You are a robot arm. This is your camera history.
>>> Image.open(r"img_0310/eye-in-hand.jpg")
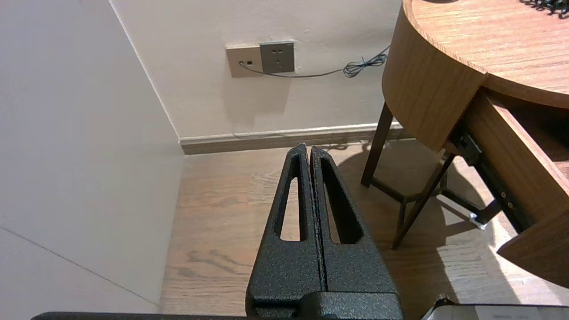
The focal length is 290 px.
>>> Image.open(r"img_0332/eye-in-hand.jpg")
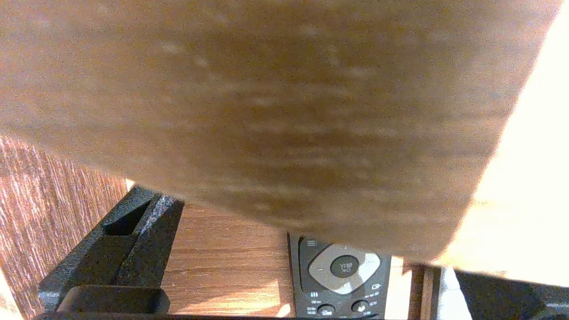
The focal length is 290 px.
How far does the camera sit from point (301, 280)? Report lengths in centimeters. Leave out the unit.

15

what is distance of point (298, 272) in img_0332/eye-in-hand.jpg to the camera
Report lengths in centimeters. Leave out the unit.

15

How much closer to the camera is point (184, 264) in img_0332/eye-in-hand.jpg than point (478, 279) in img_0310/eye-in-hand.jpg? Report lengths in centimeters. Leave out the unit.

57

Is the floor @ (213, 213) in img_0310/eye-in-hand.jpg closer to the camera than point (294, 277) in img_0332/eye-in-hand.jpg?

Nope.

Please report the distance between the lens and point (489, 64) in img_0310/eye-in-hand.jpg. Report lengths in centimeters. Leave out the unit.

37

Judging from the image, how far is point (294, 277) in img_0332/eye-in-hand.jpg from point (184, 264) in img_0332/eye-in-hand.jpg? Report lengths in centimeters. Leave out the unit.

7

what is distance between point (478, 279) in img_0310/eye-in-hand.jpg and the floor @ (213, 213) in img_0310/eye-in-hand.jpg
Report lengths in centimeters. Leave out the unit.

75

